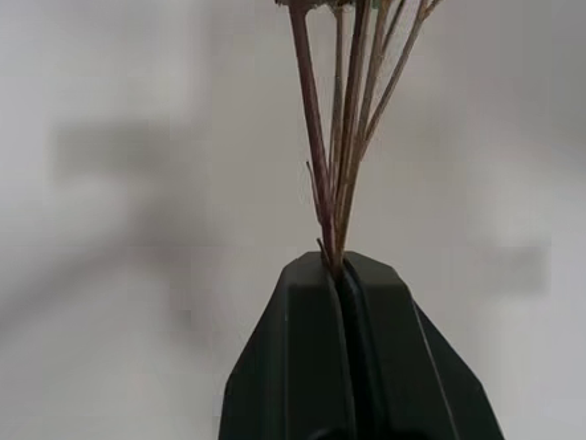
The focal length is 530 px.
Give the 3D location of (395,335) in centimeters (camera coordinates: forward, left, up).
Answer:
(7.0, -1.4, -1.6)

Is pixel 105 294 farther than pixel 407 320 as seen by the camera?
Yes

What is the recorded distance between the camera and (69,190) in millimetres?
144

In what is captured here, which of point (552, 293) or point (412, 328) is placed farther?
point (552, 293)

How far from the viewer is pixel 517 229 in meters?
0.140

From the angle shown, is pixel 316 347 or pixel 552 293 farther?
pixel 552 293

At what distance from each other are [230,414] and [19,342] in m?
0.101

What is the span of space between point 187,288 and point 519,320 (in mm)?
89

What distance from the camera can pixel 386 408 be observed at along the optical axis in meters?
0.061

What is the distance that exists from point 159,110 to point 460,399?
11.1 cm

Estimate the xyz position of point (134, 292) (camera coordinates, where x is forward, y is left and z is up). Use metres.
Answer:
(0.140, 0.043, -0.019)

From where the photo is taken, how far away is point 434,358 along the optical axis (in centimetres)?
7.0

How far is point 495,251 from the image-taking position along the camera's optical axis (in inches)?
5.51

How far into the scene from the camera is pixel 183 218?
0.465ft

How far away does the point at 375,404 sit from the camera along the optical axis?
0.062 meters

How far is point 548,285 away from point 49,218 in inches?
5.38

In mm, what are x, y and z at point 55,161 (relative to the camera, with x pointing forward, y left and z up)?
(144, 66, 16)

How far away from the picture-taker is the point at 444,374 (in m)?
0.068

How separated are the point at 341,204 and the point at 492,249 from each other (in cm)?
6.3

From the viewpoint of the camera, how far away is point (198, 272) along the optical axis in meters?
0.140
